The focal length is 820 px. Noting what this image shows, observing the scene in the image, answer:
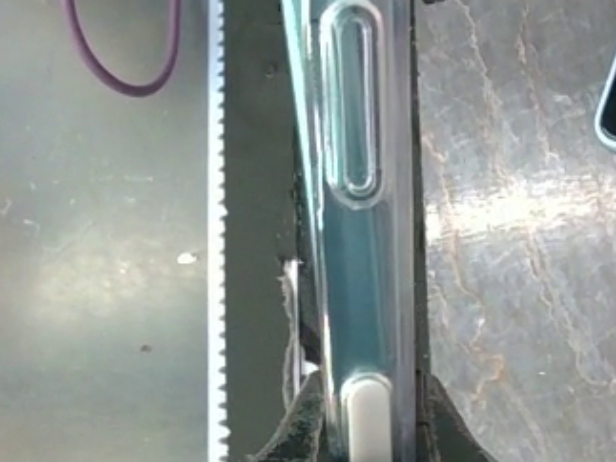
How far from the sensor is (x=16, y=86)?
0.667 meters

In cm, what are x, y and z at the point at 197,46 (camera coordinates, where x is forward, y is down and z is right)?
(58.3, -12.5, -7.3)

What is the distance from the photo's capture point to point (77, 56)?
0.641 m

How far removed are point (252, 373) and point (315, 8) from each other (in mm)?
442

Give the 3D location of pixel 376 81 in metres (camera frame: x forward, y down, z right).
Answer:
(0.084, -0.015, 0.007)

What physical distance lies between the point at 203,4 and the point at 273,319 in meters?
0.229

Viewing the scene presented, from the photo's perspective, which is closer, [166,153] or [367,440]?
[367,440]

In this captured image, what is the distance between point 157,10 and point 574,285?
14.10 inches

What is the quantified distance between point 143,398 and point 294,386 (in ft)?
0.377

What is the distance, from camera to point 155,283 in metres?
0.562

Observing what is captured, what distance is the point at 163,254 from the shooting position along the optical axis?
563 millimetres

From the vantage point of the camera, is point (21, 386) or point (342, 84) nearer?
point (342, 84)

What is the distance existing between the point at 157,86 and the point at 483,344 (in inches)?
11.68

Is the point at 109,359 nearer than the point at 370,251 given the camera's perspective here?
No

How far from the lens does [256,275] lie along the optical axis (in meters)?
0.522

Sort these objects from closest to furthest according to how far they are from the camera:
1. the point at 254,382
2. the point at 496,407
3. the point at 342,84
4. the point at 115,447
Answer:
the point at 342,84, the point at 496,407, the point at 254,382, the point at 115,447

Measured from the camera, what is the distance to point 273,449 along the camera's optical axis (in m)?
0.106

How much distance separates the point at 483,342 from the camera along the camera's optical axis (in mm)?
444

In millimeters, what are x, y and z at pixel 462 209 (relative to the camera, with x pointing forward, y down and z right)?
(466, -12, 89)

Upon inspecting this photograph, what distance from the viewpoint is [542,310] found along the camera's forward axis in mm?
430

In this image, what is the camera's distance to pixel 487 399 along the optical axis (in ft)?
1.430

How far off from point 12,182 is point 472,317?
38.0cm

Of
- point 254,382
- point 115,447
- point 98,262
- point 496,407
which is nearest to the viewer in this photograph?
point 496,407
